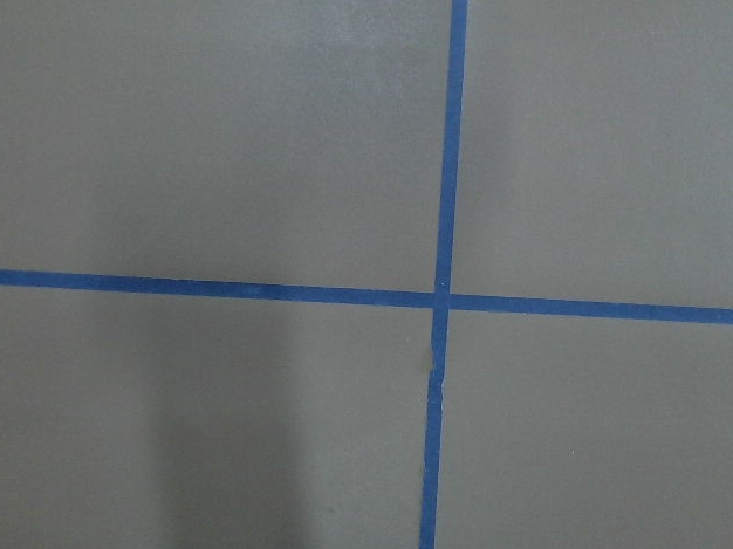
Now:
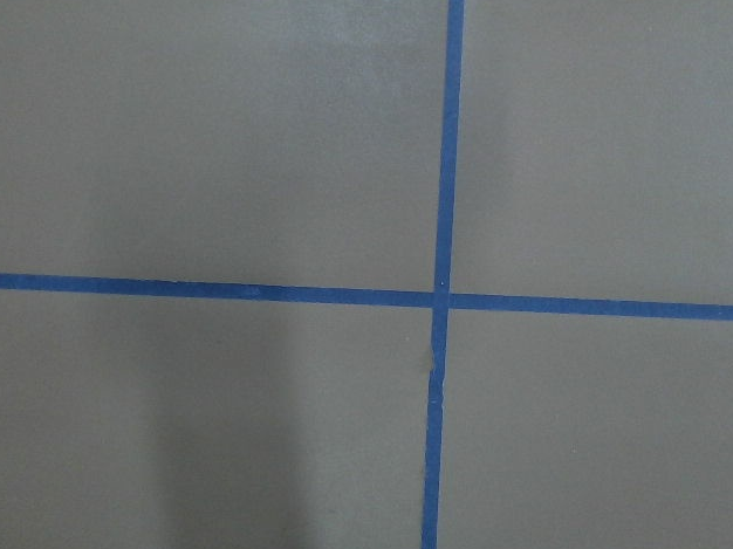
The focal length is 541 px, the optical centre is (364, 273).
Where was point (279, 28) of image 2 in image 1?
[283, 28]
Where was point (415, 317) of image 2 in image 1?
[415, 318]
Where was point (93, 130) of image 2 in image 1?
[96, 128]
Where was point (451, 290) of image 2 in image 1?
[451, 291]
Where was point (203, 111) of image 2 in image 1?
[206, 110]
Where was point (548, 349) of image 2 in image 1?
[548, 350]
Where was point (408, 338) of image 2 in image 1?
[408, 339]
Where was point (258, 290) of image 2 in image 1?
[259, 289]
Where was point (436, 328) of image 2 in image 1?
[436, 328]
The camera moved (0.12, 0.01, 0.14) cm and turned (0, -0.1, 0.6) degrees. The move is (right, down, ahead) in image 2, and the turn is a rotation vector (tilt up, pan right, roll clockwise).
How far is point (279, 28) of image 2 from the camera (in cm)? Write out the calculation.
Match in image 1: (283, 28)
Lens distortion: small
Without the rotation = (283, 28) rotated by (0, 0.1, -0.6) degrees = (281, 29)
Disparity in x = 281 − 279 = 2 px, too small to triangulate
Depth ≈ 34.2 cm
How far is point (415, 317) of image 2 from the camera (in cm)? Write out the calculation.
Match in image 1: (415, 318)
Lens distortion: small
Without the rotation = (415, 318) rotated by (0, 0.1, -0.6) degrees = (416, 317)
Disparity in x = 416 − 415 = 1 px, too small to triangulate
Depth ≈ 34.7 cm
